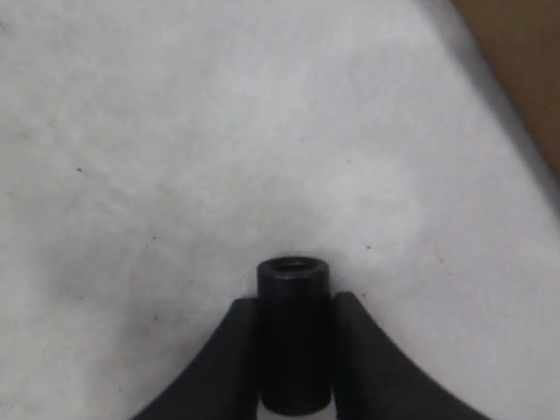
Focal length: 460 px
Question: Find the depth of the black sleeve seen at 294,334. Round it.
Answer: I'd estimate 10 cm.

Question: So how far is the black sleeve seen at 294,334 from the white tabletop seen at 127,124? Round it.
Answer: Roughly 6 cm in a straight line.

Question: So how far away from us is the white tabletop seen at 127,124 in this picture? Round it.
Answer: Close to 10 cm.

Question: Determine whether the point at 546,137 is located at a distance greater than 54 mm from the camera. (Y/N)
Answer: Y

